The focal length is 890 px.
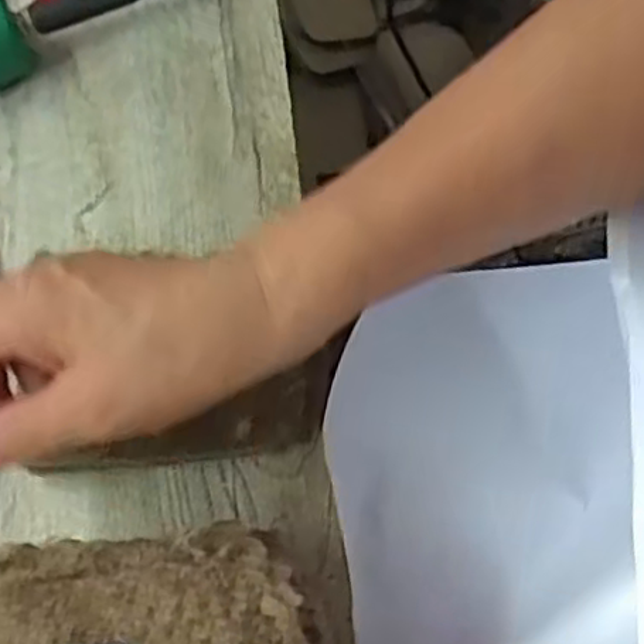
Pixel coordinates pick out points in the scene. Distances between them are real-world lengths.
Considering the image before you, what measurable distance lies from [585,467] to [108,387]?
234 millimetres

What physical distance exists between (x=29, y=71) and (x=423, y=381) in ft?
0.871

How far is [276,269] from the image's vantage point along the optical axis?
299mm

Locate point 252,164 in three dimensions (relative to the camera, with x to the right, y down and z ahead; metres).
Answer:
(-0.035, -0.078, 0.472)

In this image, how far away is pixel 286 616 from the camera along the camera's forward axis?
11.83 inches

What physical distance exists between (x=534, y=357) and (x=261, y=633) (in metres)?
0.194

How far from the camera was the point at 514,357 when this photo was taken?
42.3cm

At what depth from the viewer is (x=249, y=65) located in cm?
49.6

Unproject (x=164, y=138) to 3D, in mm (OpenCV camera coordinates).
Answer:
(-80, -92, 479)

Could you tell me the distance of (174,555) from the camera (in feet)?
1.050

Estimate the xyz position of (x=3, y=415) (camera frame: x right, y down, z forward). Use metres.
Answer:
(-0.109, 0.033, 0.309)

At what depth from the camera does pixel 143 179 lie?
0.470 metres

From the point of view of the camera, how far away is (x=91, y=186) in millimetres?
471

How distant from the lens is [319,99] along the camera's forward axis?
3.211ft

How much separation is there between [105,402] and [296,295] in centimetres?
7.1

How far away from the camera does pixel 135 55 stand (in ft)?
1.640

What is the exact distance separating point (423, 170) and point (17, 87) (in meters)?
0.273
